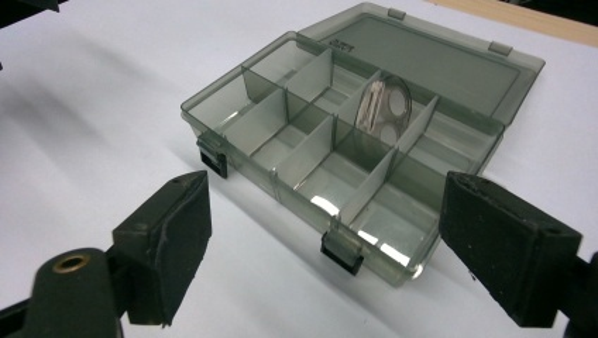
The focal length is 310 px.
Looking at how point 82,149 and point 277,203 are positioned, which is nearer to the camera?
point 277,203

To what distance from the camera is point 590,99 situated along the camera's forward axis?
0.275 m

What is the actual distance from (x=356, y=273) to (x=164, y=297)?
14.4cm

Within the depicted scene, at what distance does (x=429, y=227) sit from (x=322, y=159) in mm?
91

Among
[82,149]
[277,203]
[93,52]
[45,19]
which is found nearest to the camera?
[277,203]

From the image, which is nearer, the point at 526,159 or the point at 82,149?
the point at 526,159

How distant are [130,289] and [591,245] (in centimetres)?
26.5

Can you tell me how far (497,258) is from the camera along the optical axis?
0.074 meters

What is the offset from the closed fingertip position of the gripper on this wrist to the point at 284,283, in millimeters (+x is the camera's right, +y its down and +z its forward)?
(-18, 64, 81)

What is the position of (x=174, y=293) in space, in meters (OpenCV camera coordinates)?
(-0.029, 0.029, 0.070)

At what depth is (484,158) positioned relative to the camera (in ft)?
0.628

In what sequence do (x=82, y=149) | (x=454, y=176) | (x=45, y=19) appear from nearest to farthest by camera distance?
(x=454, y=176)
(x=82, y=149)
(x=45, y=19)

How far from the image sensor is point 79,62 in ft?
1.107

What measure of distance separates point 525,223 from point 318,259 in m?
0.148

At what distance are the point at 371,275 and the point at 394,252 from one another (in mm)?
22

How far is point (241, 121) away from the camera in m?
0.219

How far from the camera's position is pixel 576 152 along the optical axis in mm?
242

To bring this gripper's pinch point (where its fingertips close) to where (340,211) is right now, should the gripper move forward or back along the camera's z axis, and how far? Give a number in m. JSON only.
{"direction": "forward", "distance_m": 0.064}

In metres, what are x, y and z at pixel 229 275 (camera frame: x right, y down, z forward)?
(-0.044, 0.068, 0.197)

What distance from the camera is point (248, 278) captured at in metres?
0.196

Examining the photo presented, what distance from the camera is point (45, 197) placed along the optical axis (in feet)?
0.779

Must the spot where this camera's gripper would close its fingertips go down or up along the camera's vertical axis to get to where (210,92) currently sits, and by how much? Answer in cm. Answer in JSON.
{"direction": "up", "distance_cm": 7.0}

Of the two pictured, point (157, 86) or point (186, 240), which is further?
point (157, 86)

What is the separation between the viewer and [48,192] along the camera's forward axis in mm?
240

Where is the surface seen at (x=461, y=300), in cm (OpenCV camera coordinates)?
(9.9, 7.9, 18.3)

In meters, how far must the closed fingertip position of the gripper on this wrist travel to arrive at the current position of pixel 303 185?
0.120

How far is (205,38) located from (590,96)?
0.392m
